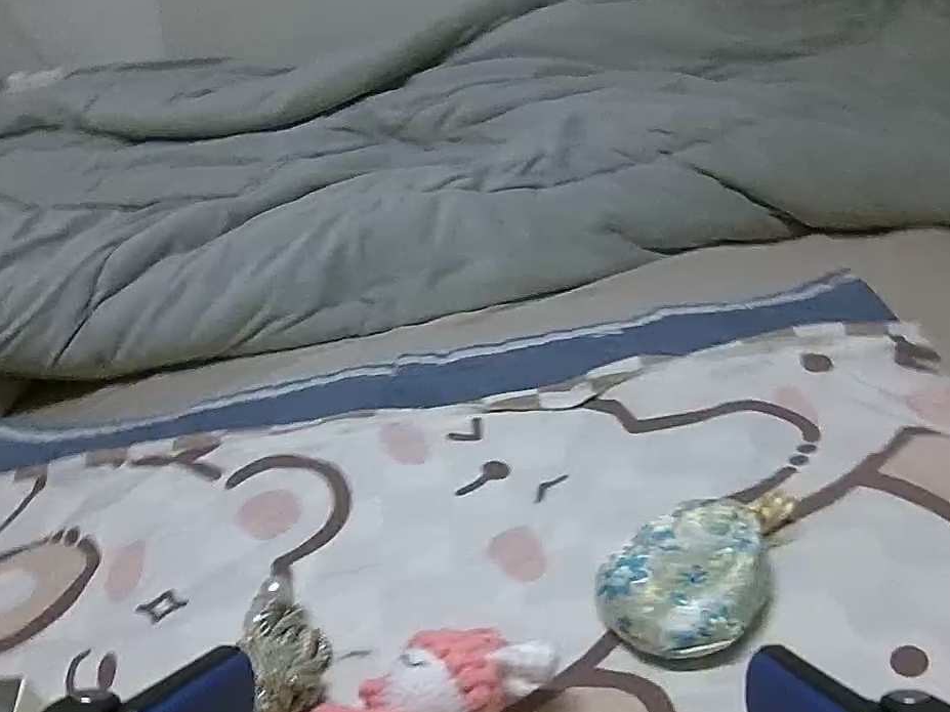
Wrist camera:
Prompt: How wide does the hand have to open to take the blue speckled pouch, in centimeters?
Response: about 8.9 centimetres

